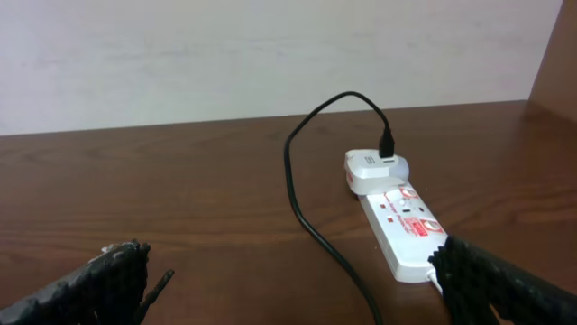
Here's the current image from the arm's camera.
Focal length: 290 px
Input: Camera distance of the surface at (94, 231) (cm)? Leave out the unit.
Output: 35.4
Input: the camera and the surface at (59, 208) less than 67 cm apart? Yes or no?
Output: Yes
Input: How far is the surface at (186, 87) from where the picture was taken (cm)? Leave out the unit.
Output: 58.1
